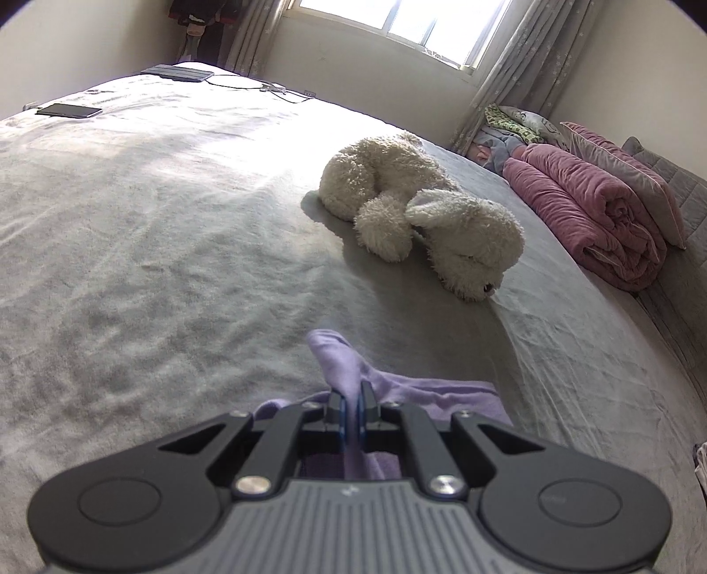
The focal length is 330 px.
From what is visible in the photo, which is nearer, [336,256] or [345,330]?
[345,330]

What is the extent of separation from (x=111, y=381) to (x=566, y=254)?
1.02 metres

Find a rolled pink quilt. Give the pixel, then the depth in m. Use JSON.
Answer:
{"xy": [592, 212], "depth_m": 0.775}

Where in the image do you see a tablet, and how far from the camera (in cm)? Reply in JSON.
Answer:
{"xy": [176, 73], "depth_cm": 80.9}

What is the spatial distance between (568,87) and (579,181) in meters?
1.72

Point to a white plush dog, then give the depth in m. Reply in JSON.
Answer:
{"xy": [423, 220], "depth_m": 0.325}

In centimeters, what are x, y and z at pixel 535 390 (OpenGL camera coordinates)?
(19.3, -8.2, -29.8)

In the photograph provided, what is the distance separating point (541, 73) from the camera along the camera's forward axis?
5.231ft

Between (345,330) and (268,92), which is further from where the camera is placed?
(268,92)

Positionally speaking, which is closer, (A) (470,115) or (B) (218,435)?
(B) (218,435)

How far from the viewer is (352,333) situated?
26.1 centimetres

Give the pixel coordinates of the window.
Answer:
[397,22]

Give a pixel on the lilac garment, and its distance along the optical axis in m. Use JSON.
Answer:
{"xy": [340, 366], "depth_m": 0.166}

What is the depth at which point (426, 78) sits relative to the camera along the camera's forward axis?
70.84 inches

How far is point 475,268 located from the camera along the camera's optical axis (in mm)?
353

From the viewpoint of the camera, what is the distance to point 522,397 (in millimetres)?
283

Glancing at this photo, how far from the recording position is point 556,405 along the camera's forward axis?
0.976ft

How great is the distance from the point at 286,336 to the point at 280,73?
7.513ft

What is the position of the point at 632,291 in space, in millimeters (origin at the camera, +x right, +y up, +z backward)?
(1050, 75, -892)

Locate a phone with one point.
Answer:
(68, 110)

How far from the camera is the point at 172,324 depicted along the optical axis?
7.93 inches

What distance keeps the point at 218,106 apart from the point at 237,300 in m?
0.67

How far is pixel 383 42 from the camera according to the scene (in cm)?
165.3
